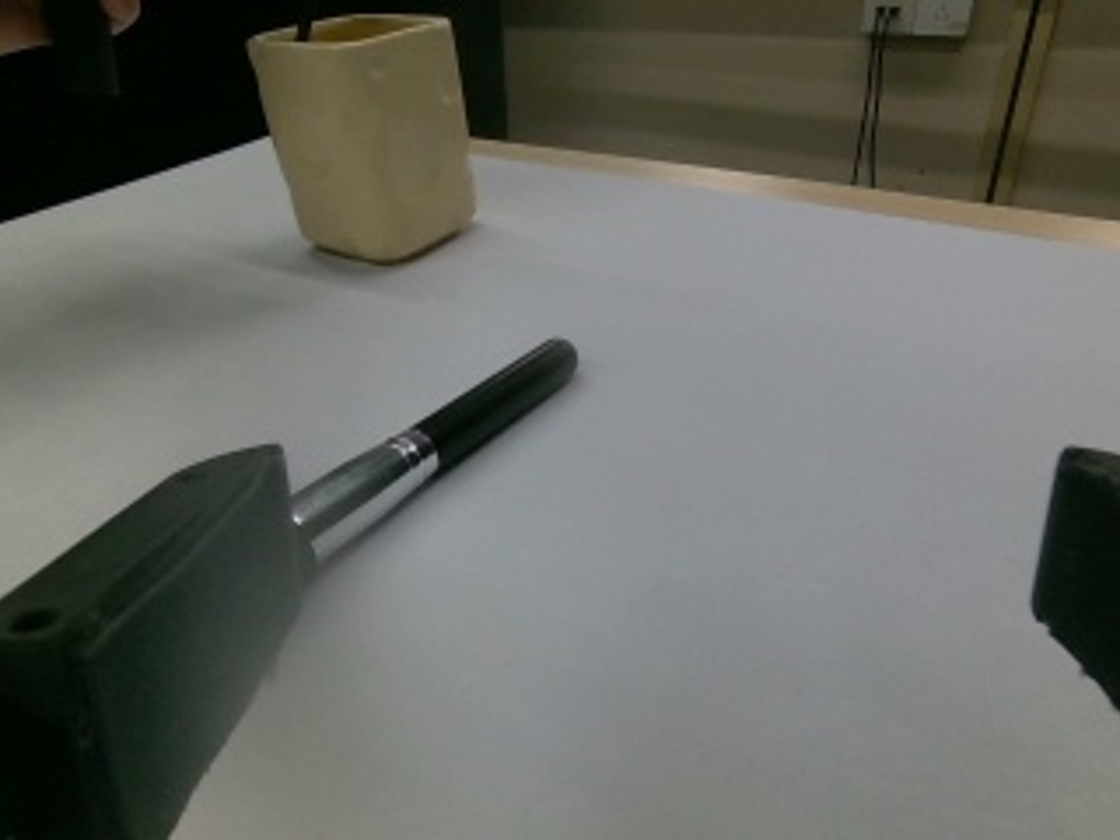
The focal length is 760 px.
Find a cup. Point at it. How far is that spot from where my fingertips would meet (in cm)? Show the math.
Where the fingertips would meet: pixel (653, 463), depth ~ 11.2 cm
Cup: pixel (362, 85), depth ~ 34.7 cm
Forward = object depth - fingertip depth = 34.7 - 11.2 = 23.5 cm
Right of the fingertips ~ -11.5 cm
Down from the fingertips ~ -15.9 cm
Total distance = sqrt(forward**2 + right**2 + down**2) = sqrt(23.5**2 + (-11.5)**2 + (-15.9)**2) = 30.6 cm
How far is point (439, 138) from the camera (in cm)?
38.9
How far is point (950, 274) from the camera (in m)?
0.35
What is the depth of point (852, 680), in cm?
18.2
